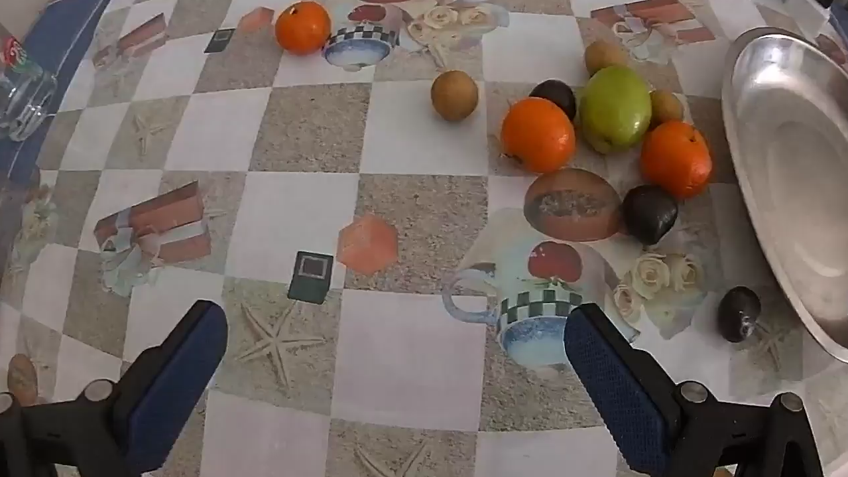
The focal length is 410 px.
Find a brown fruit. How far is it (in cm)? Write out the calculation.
Position in the image: (453, 95)
Endpoints: (454, 70), (454, 121)
Apparent span = 121 - 70 = 51 px
Physical span ≈ 2.7 cm
Distance from the camera = focal length * physical span / apparent span = 410 * 2.7 / 51 = 21.7 cm
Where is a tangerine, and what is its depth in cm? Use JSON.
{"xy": [302, 26], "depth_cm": 23.7}
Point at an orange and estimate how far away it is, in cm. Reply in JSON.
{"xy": [674, 158], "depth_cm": 16.0}
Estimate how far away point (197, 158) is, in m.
0.236
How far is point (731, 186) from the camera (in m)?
0.177
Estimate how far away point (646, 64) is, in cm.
21.9
